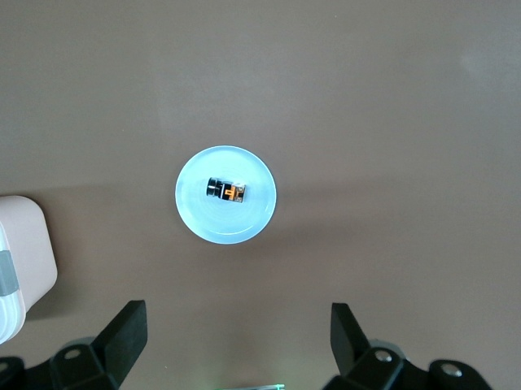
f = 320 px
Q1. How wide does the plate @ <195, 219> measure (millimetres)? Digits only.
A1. 186

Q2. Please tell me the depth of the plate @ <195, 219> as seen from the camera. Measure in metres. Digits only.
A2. 0.595

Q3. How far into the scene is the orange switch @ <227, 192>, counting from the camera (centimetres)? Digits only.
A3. 56.2

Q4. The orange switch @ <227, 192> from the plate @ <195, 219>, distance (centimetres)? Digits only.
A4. 8.9

